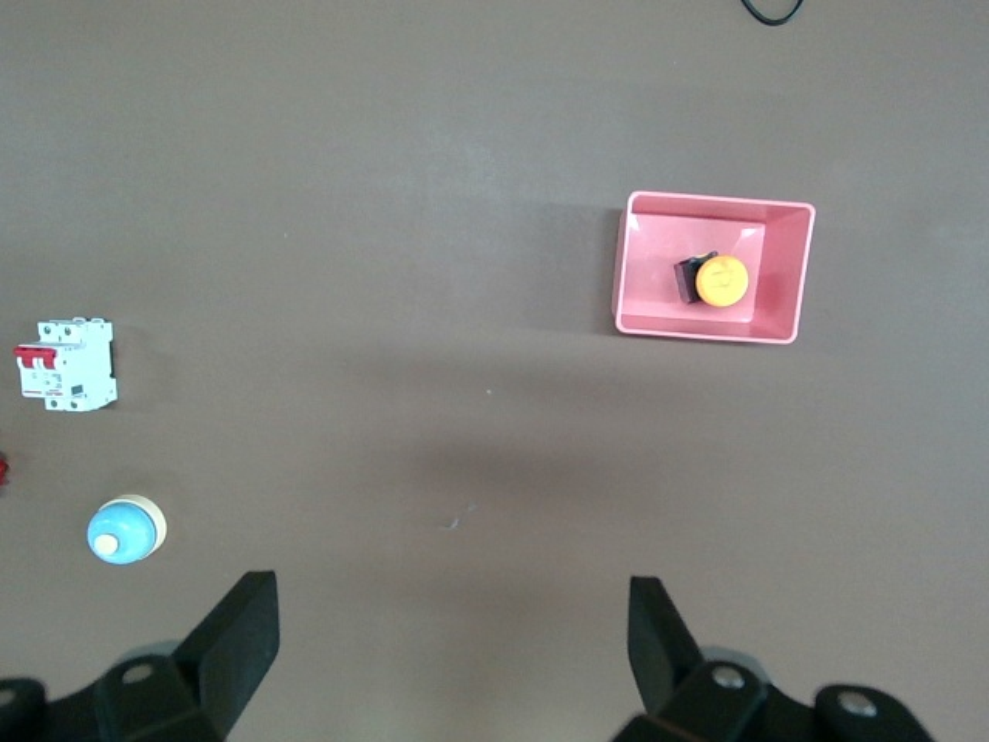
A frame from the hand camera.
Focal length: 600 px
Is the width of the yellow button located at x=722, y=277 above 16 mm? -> Yep
